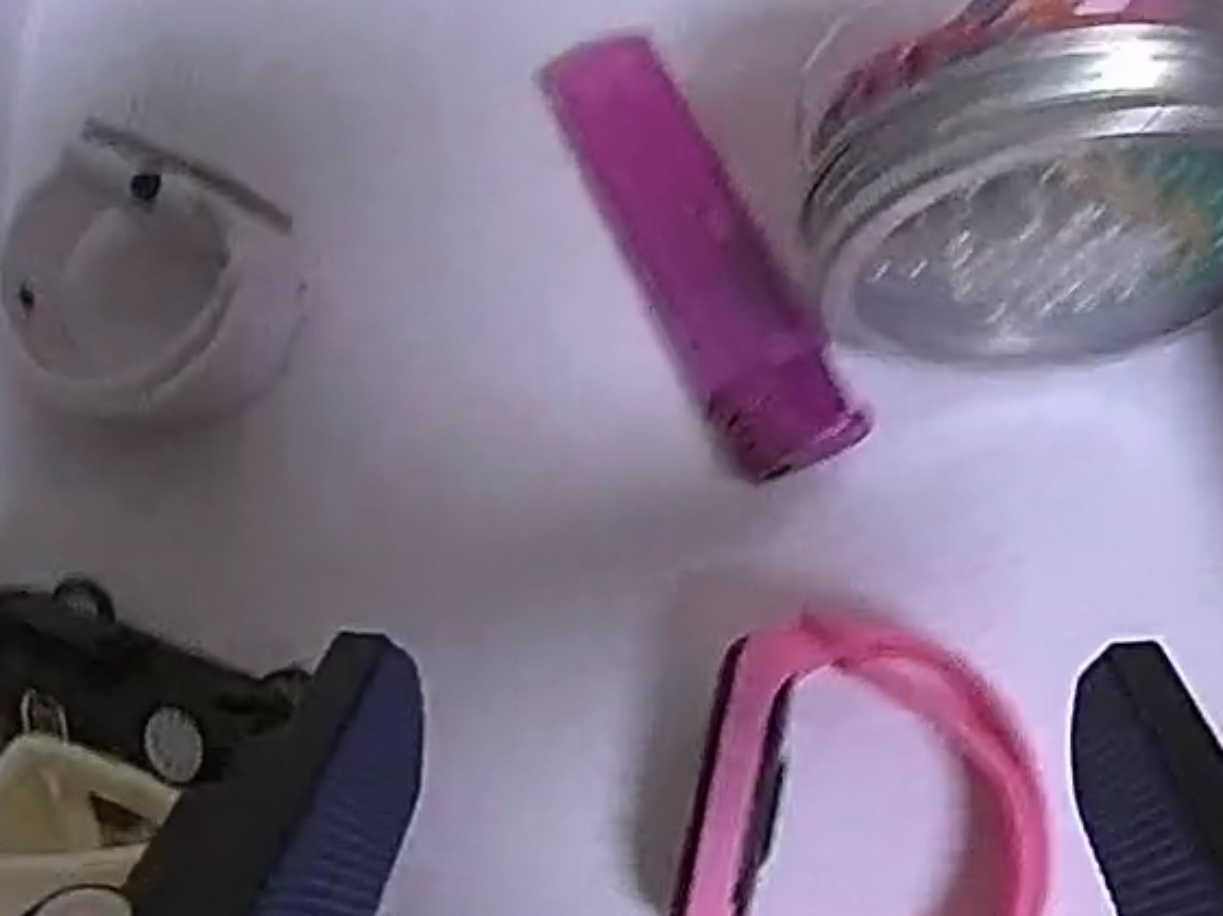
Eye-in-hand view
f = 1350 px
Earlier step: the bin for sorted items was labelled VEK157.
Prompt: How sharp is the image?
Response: The image is rather soft and blurry.

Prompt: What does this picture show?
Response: Two dark gripper fingers reach over a white surface holding a purple cylinder, a pink band, a jar with a silver metal rim, a white ring-shaped object and toy vehicles.

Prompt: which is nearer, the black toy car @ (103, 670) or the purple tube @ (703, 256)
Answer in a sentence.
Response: Of the black toy car @ (103, 670) and the purple tube @ (703, 256), nearest the camera position is the black toy car.

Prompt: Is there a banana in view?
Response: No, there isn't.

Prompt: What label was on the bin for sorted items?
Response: The bin was labelled VEK157.

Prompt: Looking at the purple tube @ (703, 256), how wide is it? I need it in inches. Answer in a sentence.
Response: The purple tube @ (703, 256) is approximately 0.9in in width.

